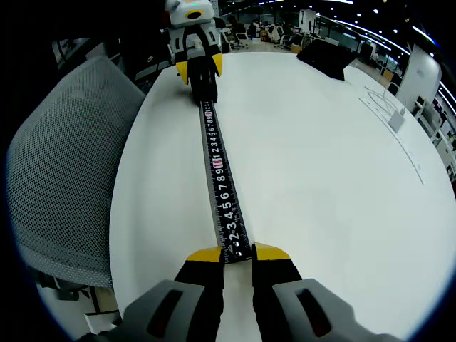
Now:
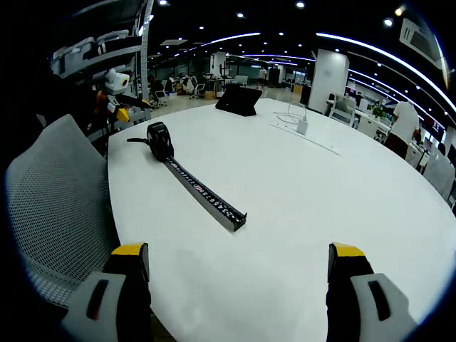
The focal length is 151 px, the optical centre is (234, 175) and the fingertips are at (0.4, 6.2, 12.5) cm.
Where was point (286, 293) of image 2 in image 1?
out of view
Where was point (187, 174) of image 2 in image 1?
[216, 134]
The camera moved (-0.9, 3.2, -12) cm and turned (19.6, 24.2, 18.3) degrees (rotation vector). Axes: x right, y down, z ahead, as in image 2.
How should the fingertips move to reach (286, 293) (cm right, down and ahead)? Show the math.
Same point in image 1: out of view, so can't triangulate
Depth by eye ≈ 13.2 cm
Right of the camera ≈ 6.2 cm
Down from the camera ≈ 14.2 cm
From the fingertips = (right, down, depth) − fingertips = (6.2, 14.2, 13.2) − (0.4, 6.2, 12.5) = (5.8, 8.0, 0.7) cm
Between the fingers? no
